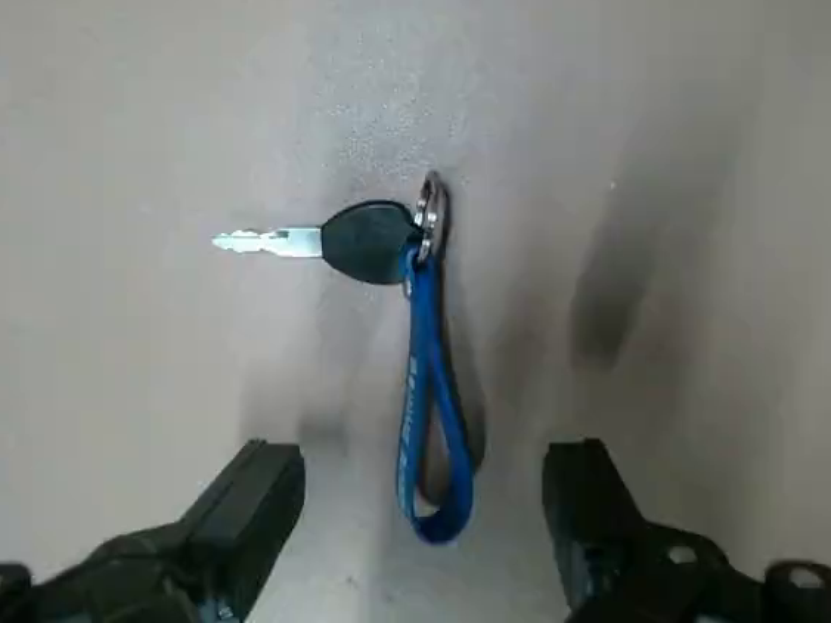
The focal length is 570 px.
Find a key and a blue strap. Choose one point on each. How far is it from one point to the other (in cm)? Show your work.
Key: at (363, 239), depth ≈ 18.4 cm
Blue strap: at (443, 526), depth ≈ 19.1 cm
Offset across the image ≈ 9.9 cm
Depth offset = 19.1 - 18.4 = 0.7 cm
Distance = sqrt(offset across the image^2 + depth offset^2) = sqrt(9.9^2 + 0.7^2) = 9.9 cm
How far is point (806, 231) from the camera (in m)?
0.188
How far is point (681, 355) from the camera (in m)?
0.192
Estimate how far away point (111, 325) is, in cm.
19.2
